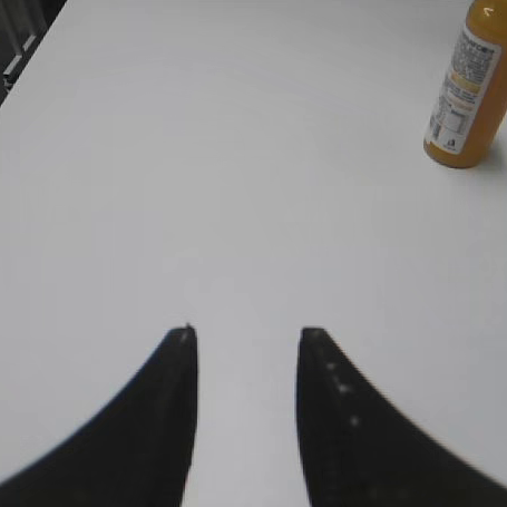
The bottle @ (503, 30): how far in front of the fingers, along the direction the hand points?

30.1 centimeters

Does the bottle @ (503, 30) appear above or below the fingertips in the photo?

above

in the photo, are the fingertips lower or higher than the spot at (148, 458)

higher

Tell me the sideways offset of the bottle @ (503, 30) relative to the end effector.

17.8 centimeters to the right

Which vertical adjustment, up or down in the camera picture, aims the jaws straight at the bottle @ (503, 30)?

up

